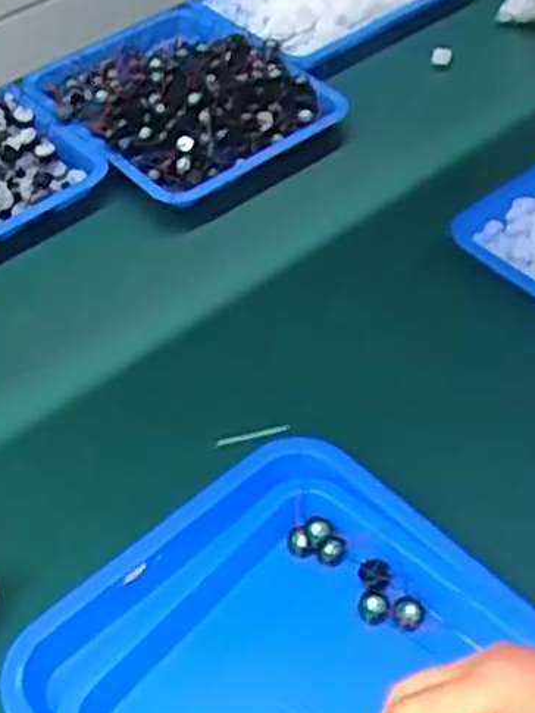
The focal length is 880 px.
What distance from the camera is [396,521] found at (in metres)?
0.635

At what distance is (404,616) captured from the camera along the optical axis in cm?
60.9

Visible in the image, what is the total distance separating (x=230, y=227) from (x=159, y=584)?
40.9 cm

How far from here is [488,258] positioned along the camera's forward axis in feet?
2.694

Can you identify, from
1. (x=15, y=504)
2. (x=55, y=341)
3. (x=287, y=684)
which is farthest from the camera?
(x=55, y=341)

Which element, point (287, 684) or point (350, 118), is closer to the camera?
point (287, 684)

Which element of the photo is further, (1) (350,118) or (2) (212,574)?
(1) (350,118)

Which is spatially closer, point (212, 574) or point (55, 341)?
point (212, 574)

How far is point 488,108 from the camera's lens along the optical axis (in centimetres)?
102.5

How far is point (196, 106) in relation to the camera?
2.935 feet

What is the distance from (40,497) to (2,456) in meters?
0.046

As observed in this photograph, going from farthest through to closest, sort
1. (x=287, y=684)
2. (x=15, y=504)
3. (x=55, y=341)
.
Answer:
(x=55, y=341) > (x=15, y=504) > (x=287, y=684)

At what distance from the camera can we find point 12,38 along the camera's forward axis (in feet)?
1.340

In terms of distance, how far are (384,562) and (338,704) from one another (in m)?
0.099

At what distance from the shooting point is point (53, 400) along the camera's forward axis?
35.21 inches

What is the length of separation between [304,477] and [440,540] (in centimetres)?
10.5

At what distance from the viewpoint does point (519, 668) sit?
1.159 feet

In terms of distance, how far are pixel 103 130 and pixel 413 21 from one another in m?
0.366

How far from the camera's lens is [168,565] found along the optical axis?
2.073 ft

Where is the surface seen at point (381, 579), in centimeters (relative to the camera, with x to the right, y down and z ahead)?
(7.8, 15.5, 62.0)

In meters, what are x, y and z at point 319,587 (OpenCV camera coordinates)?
(0.036, 0.165, 0.635)

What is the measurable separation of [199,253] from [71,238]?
0.131 m

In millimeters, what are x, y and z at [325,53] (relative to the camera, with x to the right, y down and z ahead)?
(62, -334, 972)
